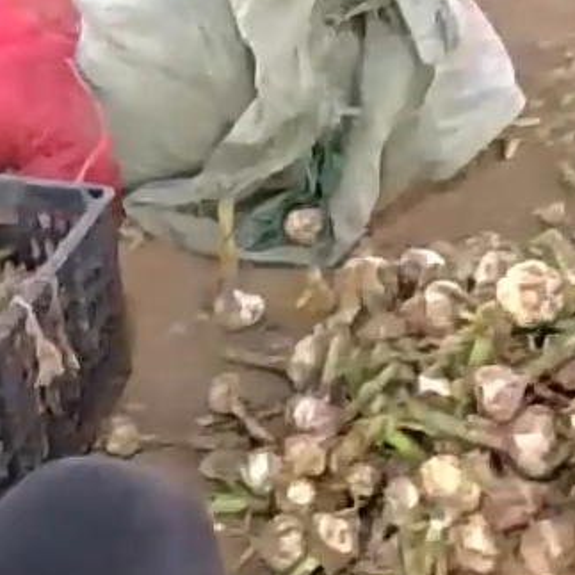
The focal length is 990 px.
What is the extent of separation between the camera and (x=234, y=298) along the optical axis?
1181mm

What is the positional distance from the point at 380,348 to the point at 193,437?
0.213 meters

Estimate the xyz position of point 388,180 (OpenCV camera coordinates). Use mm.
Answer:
(133, -141, 1309)

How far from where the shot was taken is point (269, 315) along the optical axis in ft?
3.993

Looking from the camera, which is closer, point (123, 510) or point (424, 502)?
point (123, 510)

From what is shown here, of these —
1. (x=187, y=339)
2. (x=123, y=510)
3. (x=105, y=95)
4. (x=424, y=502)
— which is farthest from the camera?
(x=105, y=95)

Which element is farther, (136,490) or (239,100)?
(239,100)

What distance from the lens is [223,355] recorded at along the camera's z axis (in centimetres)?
114.1

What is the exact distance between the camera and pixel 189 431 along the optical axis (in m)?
1.035

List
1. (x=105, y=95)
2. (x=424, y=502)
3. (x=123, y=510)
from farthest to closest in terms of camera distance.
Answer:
(x=105, y=95)
(x=424, y=502)
(x=123, y=510)

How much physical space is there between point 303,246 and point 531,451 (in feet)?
1.626

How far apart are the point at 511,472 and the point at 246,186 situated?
1.818 ft

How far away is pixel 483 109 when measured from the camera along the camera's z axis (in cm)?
132.7

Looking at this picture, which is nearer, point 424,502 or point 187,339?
point 424,502

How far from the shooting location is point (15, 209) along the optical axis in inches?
40.78

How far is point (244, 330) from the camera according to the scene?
3.921 feet

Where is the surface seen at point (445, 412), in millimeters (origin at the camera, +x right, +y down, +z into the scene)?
(140, 110, 898)

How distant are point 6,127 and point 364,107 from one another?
53.4cm

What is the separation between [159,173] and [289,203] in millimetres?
190

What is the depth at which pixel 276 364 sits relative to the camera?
1.101m

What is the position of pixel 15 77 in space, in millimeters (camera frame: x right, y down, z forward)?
(-394, -304, 1401)

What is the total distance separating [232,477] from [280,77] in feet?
1.477

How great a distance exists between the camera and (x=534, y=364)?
2.909 feet
